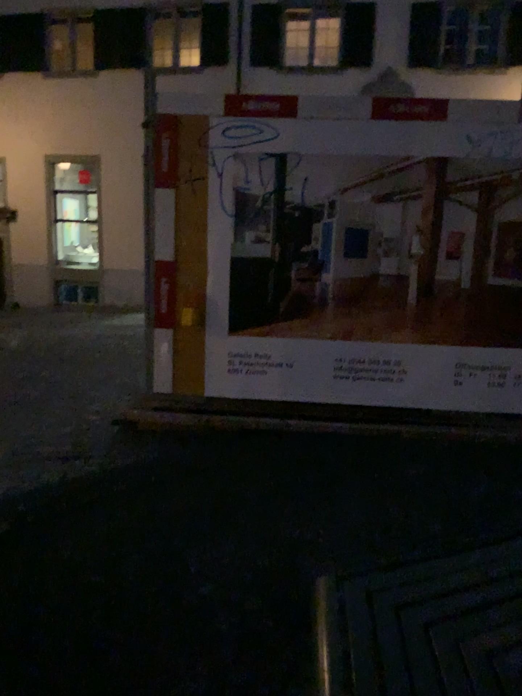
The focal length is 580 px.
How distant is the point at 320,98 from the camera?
3.95 meters

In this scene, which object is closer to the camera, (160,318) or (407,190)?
(407,190)

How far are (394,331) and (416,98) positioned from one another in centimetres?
160

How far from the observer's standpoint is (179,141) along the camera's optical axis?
402cm

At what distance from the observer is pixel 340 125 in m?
3.94

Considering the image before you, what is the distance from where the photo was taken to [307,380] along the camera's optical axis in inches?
167

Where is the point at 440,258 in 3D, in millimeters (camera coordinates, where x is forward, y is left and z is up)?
(4027, -1263, 574)

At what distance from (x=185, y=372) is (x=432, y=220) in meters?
2.07

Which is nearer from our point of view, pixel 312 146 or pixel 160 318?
pixel 312 146

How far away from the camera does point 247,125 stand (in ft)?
13.0

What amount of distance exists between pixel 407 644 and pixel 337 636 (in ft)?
0.57

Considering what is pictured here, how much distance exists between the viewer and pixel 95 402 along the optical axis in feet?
16.4

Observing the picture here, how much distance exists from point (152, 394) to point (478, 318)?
2.43 meters

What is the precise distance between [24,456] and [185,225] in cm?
193

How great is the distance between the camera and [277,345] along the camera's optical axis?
418 centimetres

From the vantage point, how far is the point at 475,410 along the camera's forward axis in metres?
4.21

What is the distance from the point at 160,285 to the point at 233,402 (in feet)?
3.33

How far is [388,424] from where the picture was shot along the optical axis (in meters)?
4.19

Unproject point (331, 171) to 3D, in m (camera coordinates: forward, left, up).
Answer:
(3.99, -0.50, 1.17)

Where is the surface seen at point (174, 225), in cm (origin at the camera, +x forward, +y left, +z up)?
(409, 61, 81)
